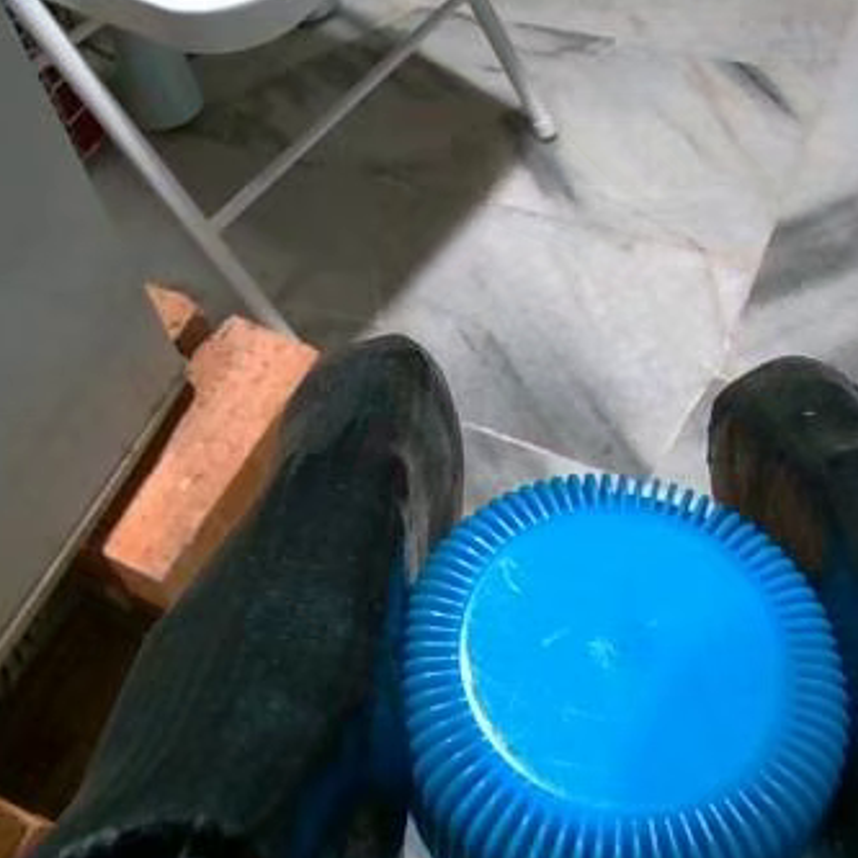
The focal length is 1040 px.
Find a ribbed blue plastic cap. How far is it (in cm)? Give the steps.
Location: (627, 696)
Endpoints: (408, 722), (846, 722)
Apparent span = 846 - 408 = 438 px
Actual span ~ 2.8 cm
Depth = focal length * actual span / apparent span = 1040 * 2.8 / 438 = 6.6 cm
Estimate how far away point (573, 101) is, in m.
1.243
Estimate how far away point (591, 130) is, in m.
1.212
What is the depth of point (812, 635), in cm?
6.9
